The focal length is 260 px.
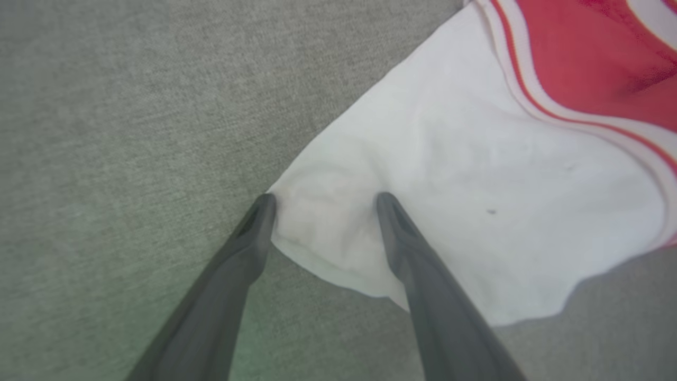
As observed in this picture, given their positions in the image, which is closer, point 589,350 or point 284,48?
point 284,48

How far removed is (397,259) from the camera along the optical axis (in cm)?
8.2

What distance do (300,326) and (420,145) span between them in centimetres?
8.5

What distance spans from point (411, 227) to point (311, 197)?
1.49 inches

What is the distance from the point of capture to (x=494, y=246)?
0.360 ft

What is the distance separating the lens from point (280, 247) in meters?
0.096

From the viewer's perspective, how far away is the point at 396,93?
4.10 inches

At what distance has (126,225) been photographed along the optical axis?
8.9 cm

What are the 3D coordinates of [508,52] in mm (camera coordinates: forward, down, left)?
(110, -57, -75)

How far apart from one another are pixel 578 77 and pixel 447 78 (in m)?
0.063

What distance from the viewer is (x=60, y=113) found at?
0.089m

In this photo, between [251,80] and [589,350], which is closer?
[251,80]

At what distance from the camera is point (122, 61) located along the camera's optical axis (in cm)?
9.3

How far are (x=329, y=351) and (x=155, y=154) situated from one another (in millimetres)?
98

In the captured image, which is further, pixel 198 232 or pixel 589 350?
pixel 589 350

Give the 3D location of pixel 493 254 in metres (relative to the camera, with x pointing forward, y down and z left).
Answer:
(0.110, 0.031, -0.067)

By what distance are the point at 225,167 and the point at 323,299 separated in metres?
0.062

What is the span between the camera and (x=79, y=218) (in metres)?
0.087

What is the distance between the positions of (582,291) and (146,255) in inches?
7.45

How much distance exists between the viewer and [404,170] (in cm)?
10.5

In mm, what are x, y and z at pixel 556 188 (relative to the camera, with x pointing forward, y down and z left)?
(113, 2, -99)
